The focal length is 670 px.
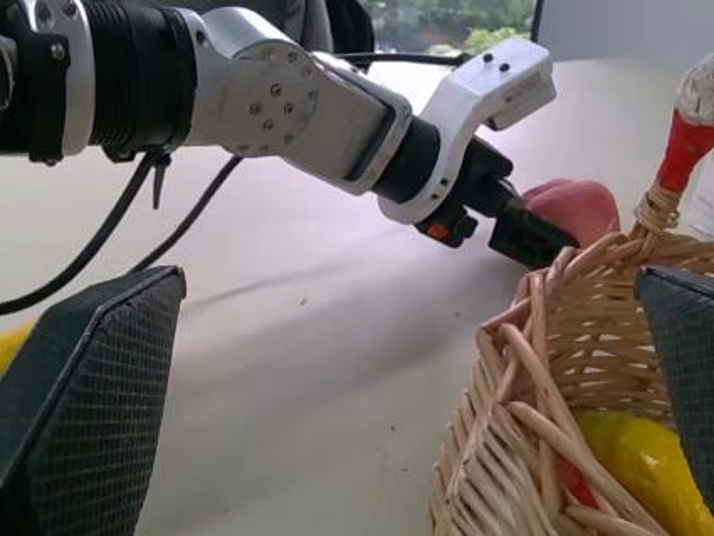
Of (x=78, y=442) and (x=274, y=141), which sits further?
(x=274, y=141)

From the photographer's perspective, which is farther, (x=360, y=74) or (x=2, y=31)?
(x=360, y=74)

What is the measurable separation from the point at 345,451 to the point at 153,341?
215mm

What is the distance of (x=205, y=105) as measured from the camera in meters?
0.27

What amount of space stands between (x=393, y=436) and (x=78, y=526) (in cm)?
24.3

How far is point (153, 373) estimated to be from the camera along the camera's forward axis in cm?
8.8

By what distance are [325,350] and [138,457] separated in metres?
0.27

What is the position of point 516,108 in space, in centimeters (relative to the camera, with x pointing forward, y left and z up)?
(36.9, -8.9, 8.9)

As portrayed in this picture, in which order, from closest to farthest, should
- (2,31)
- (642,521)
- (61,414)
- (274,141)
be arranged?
(61,414)
(642,521)
(2,31)
(274,141)

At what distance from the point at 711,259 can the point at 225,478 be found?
0.21m

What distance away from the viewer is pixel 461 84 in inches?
14.22

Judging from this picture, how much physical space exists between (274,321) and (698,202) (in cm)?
32.8

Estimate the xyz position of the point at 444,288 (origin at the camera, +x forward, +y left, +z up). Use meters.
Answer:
(0.398, -0.052, -0.012)

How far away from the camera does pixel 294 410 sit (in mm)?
310

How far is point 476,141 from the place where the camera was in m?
0.37

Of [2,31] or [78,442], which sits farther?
[2,31]

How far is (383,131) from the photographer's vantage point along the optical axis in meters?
0.34

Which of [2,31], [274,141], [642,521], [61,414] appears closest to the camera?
[61,414]

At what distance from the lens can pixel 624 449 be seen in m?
0.24

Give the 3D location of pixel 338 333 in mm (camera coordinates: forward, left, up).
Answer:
(359, 10, -35)

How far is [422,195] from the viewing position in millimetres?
361

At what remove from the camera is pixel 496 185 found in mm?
378

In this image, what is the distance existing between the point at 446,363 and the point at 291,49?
0.558 feet
